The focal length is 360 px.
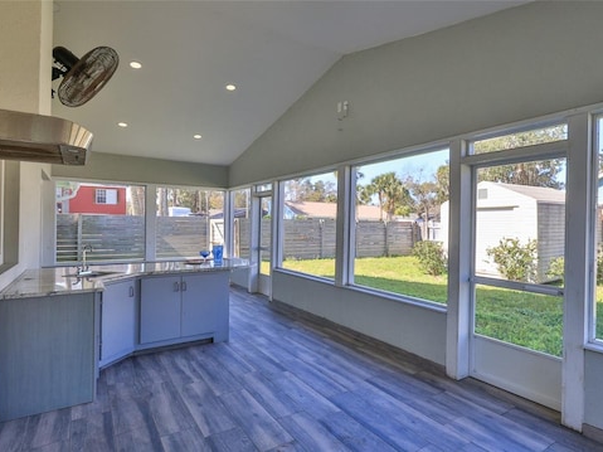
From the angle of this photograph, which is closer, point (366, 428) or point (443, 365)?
point (366, 428)

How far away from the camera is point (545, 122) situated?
250 centimetres

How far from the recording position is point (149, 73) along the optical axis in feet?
14.8

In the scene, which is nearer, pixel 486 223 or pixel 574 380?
pixel 574 380

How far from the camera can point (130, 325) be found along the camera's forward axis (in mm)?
3723

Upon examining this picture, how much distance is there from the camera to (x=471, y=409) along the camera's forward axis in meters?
2.57

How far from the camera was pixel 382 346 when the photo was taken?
3.86m

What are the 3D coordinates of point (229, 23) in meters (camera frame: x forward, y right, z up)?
(3.75, -0.71, 2.04)

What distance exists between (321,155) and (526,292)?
2984 millimetres

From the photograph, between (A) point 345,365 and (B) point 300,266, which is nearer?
(A) point 345,365

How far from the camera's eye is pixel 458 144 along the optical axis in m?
3.08

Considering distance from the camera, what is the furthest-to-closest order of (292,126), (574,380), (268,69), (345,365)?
(292,126) > (268,69) > (345,365) > (574,380)

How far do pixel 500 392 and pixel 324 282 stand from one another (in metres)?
2.51

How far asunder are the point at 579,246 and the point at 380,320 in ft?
6.94

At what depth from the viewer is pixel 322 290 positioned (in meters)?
4.87

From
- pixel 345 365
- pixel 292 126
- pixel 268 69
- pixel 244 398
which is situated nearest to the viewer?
pixel 244 398

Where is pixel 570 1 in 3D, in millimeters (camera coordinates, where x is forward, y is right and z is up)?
(2291, 1816, 1509)

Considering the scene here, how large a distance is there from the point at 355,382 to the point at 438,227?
5.34 ft

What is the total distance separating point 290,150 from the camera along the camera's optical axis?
560cm

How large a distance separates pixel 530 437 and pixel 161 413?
98.4 inches

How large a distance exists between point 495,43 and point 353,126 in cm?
182

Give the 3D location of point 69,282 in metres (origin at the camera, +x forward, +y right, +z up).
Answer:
(3.09, -1.84, -0.45)

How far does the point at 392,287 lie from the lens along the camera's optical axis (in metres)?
3.95
